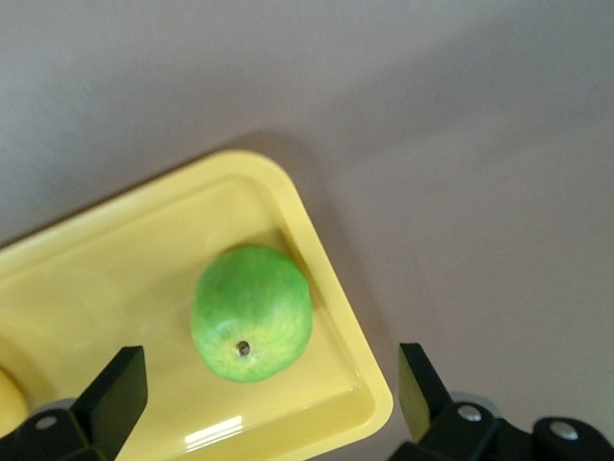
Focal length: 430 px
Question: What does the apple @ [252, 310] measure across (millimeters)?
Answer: It measures about 74 millimeters.

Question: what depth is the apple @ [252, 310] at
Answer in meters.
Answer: Around 0.249 meters.

